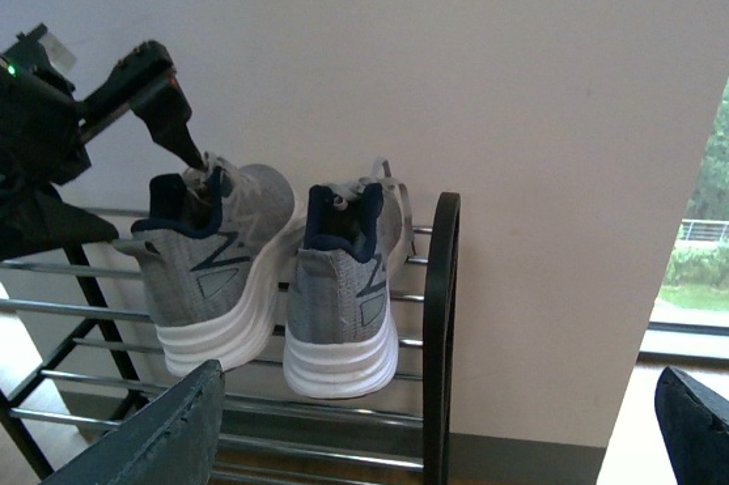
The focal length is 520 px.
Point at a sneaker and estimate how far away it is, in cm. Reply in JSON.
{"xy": [219, 237], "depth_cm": 35.3}
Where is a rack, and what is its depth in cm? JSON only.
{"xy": [340, 481], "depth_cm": 86.4}
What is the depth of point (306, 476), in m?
0.874
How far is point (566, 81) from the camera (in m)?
0.489
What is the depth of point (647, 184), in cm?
53.5
